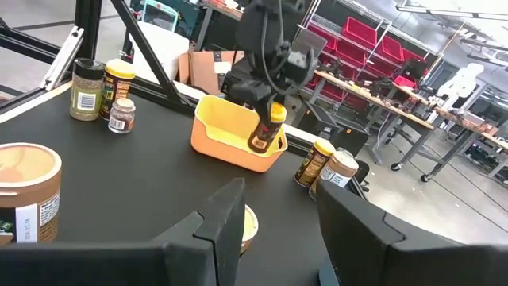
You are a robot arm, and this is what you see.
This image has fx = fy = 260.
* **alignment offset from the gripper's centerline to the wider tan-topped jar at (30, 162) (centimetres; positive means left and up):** [21.1, -4.0]
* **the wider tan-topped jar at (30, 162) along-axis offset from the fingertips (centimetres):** 11.1
